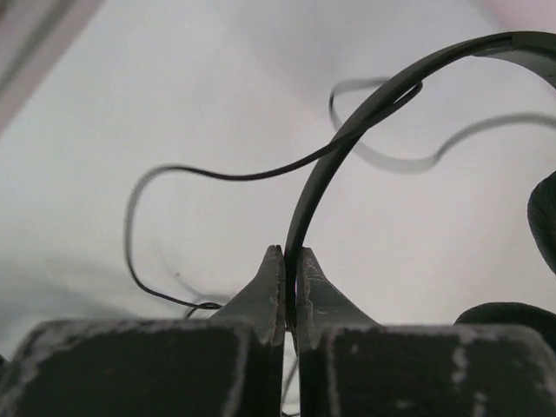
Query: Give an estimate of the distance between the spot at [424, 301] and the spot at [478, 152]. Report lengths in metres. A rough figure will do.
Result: About 0.15 m apart.
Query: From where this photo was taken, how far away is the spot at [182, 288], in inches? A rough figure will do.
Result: The depth is 11 in.
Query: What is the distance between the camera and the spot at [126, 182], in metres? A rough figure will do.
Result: Maybe 0.27 m.
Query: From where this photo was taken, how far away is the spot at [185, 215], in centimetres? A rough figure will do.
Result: That's 28 cm.
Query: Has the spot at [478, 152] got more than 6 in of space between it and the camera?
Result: Yes
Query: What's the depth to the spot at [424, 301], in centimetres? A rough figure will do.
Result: 34 cm, roughly.
